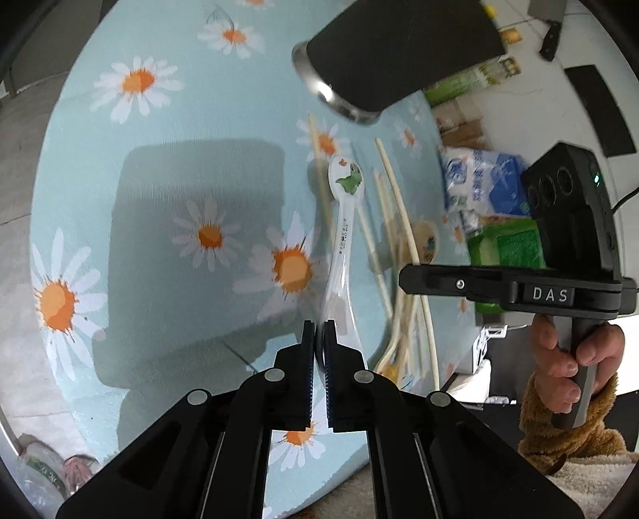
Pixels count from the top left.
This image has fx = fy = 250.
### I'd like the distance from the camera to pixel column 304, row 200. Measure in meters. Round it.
About 0.16 meters

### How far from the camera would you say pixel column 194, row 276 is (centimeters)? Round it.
About 11 centimeters

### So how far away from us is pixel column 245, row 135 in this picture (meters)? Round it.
About 0.13 meters

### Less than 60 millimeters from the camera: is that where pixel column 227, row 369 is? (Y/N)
N

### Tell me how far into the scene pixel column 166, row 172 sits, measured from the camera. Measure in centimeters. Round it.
About 10 centimeters

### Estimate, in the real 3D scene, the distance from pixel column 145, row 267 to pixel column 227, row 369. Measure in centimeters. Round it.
About 7 centimeters

